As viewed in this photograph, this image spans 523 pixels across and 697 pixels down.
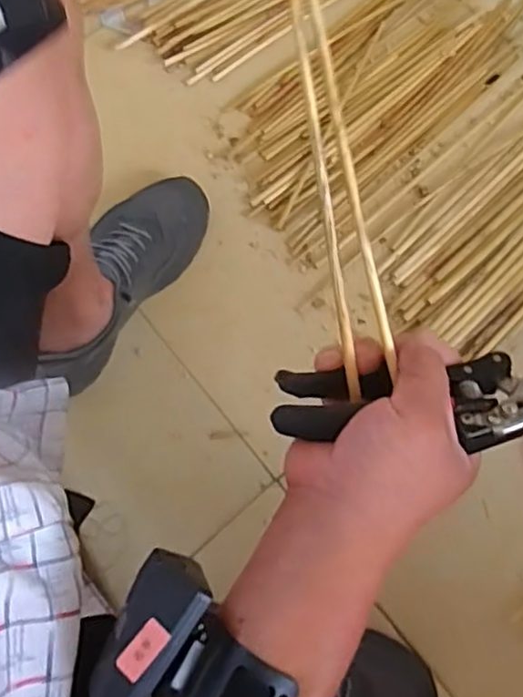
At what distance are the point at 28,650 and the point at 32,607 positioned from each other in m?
0.019

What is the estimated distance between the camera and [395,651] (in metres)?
0.713

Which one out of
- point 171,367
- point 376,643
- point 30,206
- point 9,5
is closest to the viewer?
point 9,5

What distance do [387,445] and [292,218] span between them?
51.2cm

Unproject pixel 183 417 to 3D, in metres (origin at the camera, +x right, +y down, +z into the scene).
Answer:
(-0.088, 0.074, 0.784)

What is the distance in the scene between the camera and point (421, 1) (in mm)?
823

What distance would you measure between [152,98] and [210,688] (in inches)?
27.73

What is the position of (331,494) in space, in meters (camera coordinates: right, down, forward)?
(0.035, 0.069, 0.337)

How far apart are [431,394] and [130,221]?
0.502 meters

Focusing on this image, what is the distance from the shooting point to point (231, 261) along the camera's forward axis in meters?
0.804

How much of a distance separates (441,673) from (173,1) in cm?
86.8

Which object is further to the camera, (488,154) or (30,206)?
(488,154)

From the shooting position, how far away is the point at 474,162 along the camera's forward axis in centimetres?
79.2

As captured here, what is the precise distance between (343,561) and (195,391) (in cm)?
47.7

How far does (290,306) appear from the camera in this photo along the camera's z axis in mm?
796

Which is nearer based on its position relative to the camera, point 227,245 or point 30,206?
point 30,206

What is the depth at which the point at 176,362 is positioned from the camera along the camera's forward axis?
2.576ft

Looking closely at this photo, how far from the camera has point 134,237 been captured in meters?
0.736

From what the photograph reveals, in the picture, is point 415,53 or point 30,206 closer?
point 30,206

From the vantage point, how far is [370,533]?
0.324 m

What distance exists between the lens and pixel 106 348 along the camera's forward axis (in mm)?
728

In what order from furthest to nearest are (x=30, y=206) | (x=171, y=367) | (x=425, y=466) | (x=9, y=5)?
(x=171, y=367) > (x=30, y=206) > (x=425, y=466) > (x=9, y=5)

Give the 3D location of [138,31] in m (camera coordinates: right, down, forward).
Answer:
(-0.167, -0.426, 0.829)
